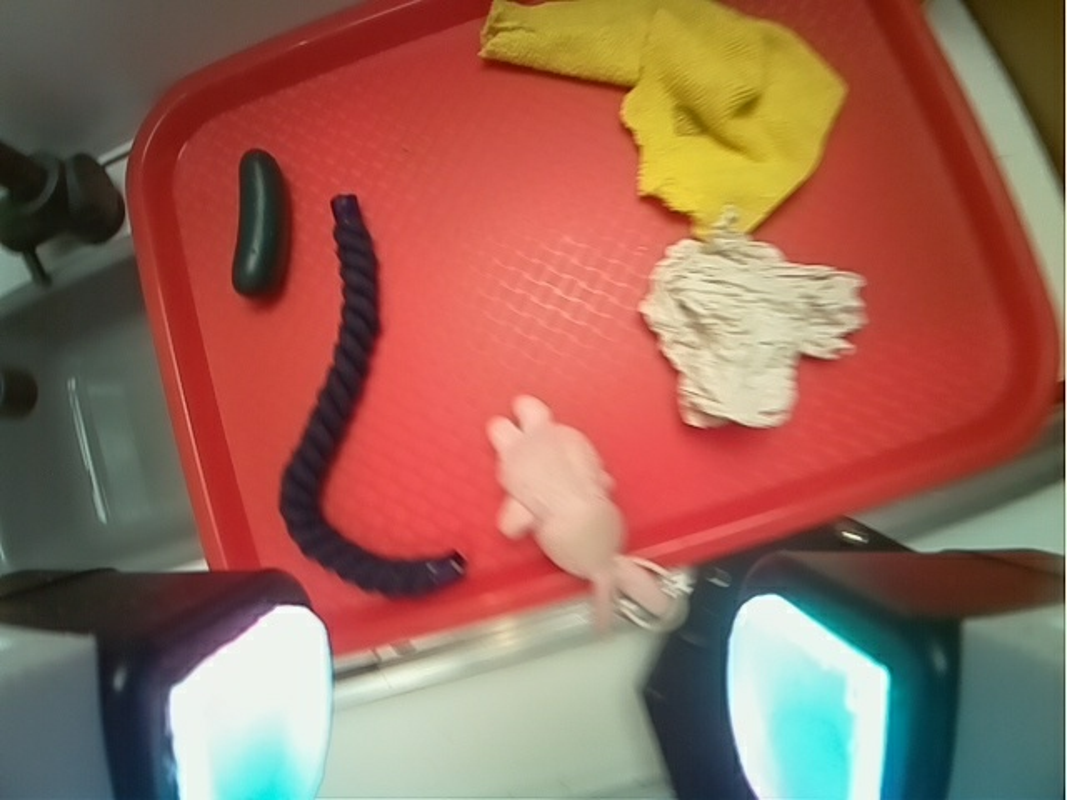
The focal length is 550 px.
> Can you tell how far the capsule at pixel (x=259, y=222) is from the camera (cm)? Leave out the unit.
27.0
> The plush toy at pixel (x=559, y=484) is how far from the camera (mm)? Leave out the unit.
245
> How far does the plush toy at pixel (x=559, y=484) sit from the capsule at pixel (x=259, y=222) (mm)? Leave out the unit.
196
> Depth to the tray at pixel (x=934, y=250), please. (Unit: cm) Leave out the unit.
25.5
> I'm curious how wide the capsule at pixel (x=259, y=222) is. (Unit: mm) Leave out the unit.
23
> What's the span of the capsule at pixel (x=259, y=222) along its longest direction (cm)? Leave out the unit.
7.4
